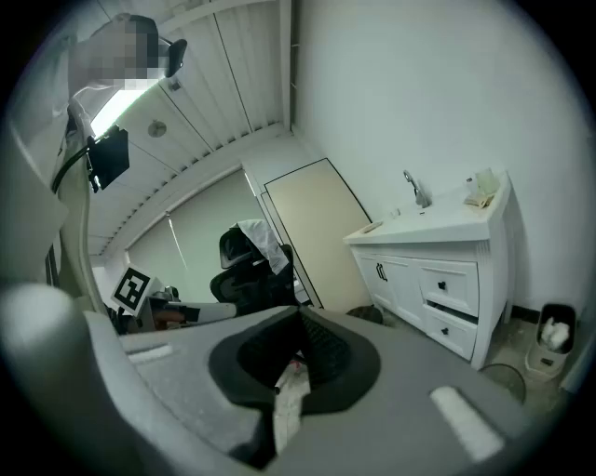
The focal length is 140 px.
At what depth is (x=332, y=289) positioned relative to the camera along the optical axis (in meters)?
1.329

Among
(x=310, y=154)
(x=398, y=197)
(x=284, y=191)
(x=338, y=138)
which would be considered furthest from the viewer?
(x=310, y=154)

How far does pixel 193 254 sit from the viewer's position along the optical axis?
81.33 inches

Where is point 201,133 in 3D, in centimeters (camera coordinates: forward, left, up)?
(149.2, 137.9, 147.6)

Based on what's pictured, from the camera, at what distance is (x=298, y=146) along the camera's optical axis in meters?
2.055

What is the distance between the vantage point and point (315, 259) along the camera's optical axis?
1.402m

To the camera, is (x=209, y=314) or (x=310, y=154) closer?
(x=209, y=314)

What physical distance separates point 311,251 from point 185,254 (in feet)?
7.234

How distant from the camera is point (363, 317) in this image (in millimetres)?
893

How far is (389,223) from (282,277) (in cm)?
84.6

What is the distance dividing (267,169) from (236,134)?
84.5cm

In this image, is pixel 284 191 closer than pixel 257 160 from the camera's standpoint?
Yes

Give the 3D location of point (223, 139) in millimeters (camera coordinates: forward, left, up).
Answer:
(1858, 1212, 1578)

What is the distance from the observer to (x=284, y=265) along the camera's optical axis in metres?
0.667

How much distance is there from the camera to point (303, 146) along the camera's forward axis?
2031 millimetres

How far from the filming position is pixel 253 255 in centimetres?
64.7

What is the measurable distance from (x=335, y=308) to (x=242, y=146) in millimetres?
2673

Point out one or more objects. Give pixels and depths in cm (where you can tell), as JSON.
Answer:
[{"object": "tap", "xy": [415, 191], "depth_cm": 68.7}, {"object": "sink cabinet", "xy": [439, 289]}]
